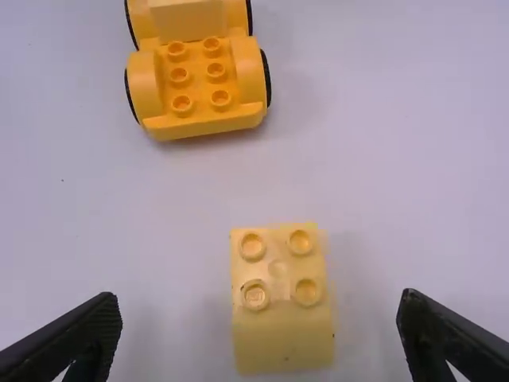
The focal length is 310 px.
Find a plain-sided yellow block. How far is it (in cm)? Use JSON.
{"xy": [188, 17], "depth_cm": 13.6}
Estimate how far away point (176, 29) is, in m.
0.139
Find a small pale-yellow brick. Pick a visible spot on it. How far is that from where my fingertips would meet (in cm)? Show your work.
Where the fingertips would meet: at (257, 309), depth ≈ 9.5 cm
Small pale-yellow brick: at (282, 298), depth ≈ 9.6 cm
Forward = object depth − fingertip depth = 9.6 − 9.5 = 0.1 cm
Right of the fingertips ≈ 0.8 cm
Down from the fingertips ≈ -0.3 cm
Straight-line distance = √(forward² + right² + down²) = √(0.1² + 0.8² + (-0.3)²) = 0.9 cm
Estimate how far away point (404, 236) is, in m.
0.130
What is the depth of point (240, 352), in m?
0.095
